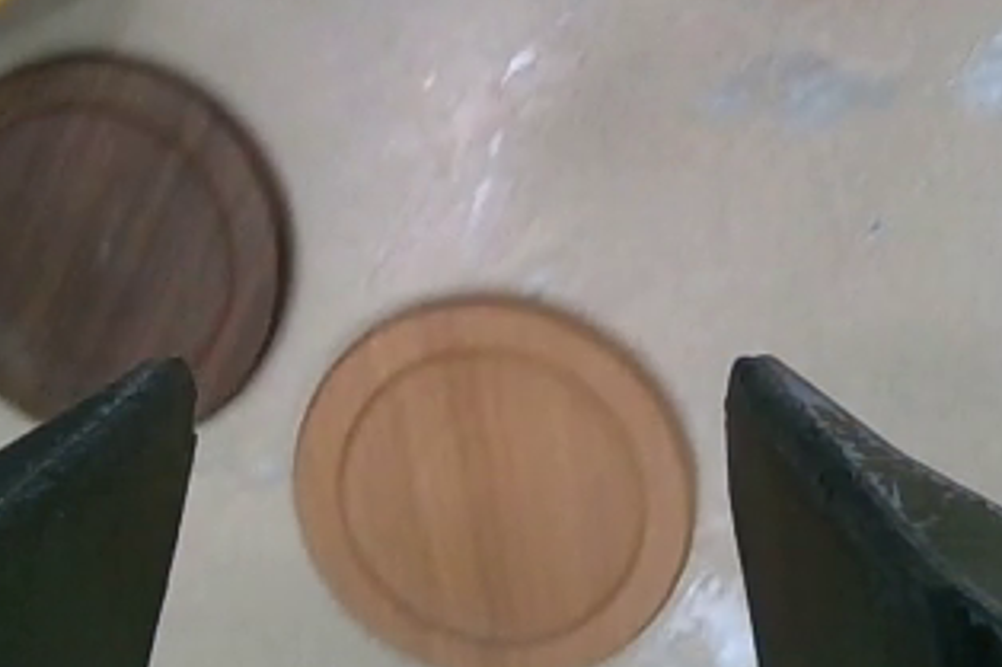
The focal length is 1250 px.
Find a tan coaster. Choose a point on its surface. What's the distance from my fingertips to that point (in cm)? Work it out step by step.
Where the fingertips would meet: pixel (457, 385), depth ≈ 14.8 cm
Tan coaster: pixel (496, 493), depth ≈ 27.7 cm
Ahead = object depth - fingertip depth = 27.7 - 14.8 = 12.9 cm
Right of the fingertips ≈ 0.1 cm
Down from the fingertips ≈ 4.6 cm
Distance = √(ahead² + right² + down²) = √(12.9² + 0.1² + 4.6²) = 13.7 cm
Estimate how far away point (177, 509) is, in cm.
14.1
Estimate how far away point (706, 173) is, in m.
0.26
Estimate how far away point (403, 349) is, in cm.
27.3
